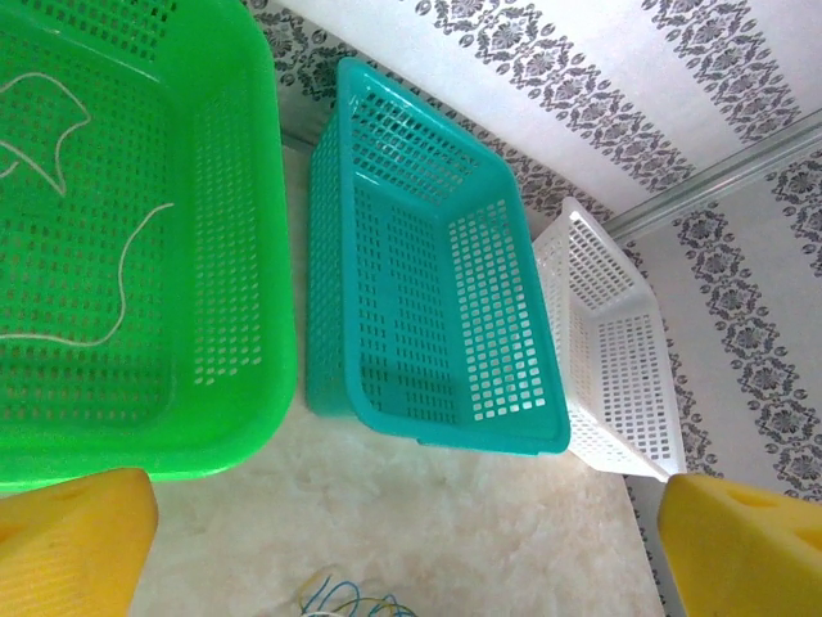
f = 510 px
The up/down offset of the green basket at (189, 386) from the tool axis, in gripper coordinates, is 12.2 cm down.
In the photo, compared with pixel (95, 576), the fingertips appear higher.
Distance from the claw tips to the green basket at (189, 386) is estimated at 28.7 cm.
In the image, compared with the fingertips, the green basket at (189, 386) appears higher.
